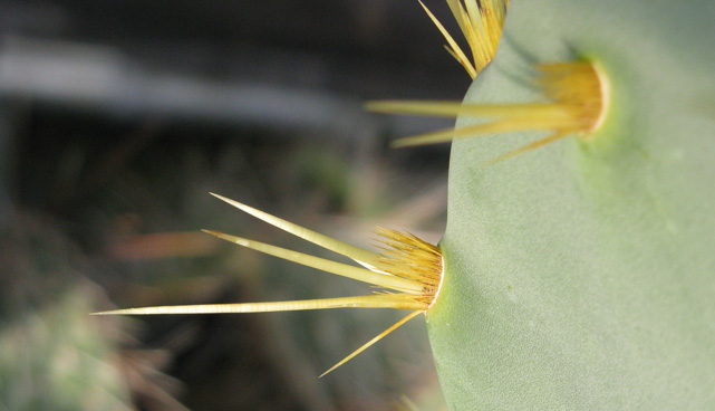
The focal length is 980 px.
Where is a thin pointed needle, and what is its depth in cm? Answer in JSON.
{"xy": [277, 306], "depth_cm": 9.1}
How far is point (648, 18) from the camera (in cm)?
7.4
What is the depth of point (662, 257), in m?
0.077
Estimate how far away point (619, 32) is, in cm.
7.5
